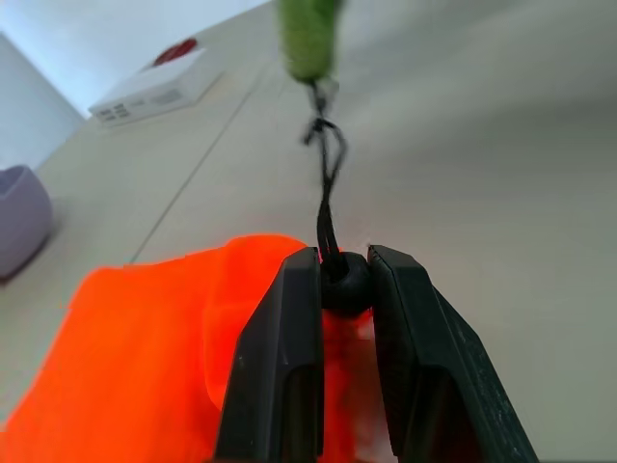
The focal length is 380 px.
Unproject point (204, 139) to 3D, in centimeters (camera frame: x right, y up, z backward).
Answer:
(-9.9, 8.9, -35.9)

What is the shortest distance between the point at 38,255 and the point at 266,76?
284 mm

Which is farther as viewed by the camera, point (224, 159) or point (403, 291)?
point (224, 159)

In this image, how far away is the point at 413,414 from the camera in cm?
6.4

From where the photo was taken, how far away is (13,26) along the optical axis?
0.770 m

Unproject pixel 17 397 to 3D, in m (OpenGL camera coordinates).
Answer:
(-0.169, -0.096, -0.216)

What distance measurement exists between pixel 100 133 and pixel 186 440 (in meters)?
0.546

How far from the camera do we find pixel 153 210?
0.996 ft

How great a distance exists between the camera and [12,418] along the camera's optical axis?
17.4cm

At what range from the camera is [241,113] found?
0.364 metres

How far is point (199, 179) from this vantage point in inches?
12.00

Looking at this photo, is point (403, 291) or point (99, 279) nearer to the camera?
point (403, 291)

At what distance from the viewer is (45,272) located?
31.3 centimetres

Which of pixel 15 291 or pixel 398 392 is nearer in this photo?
pixel 398 392

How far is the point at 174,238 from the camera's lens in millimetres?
260

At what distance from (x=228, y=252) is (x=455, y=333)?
0.341 ft
